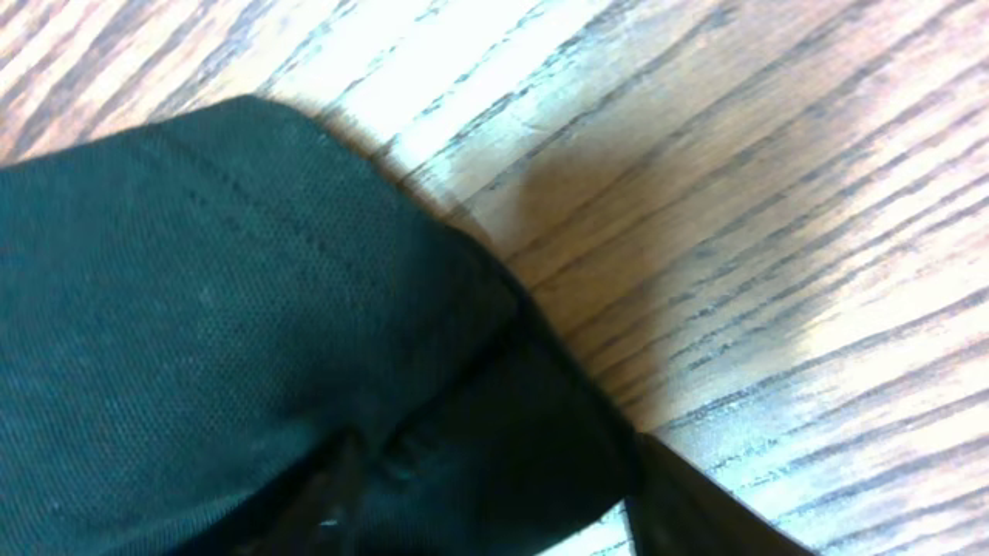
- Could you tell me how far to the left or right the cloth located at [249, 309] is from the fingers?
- left by 1.6in
